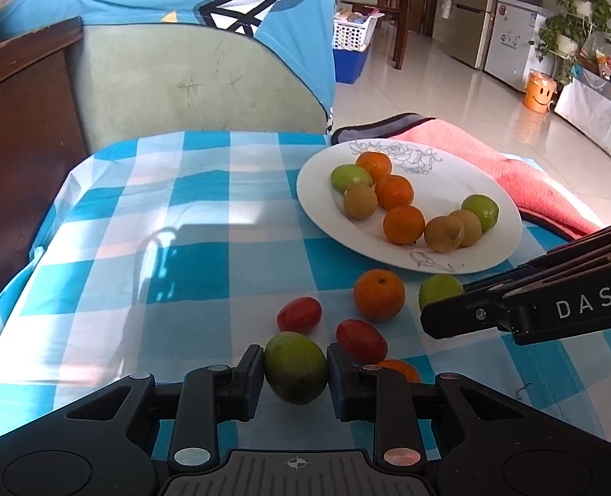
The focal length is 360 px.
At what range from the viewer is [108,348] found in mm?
188

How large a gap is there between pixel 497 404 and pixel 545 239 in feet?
0.969

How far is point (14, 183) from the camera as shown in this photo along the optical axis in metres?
0.228

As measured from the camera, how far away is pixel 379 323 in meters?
0.213

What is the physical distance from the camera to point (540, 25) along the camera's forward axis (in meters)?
1.786

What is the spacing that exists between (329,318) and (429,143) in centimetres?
26.8

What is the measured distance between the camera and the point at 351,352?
18.5cm

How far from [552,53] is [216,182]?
276.1 centimetres

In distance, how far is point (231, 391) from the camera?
0.097 metres

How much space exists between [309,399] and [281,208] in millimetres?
194

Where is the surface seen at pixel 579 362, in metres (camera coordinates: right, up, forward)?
(0.196, -0.078, 0.191)

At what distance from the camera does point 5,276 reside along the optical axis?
214mm

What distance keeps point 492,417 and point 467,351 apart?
0.444ft

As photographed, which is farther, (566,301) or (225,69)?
(225,69)

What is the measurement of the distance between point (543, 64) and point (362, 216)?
2.745 meters

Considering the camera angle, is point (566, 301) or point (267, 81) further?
point (267, 81)

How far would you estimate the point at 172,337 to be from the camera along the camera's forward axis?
0.197 m

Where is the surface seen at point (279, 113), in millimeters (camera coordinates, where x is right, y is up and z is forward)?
(-31, 163, 411)

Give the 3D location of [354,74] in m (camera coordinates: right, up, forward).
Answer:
(0.257, 0.901, 1.694)

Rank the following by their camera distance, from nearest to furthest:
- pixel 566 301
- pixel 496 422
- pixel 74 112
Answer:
pixel 496 422 < pixel 566 301 < pixel 74 112

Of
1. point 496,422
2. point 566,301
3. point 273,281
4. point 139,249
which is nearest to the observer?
point 496,422

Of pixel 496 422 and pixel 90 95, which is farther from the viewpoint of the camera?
pixel 90 95

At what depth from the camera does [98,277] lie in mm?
232
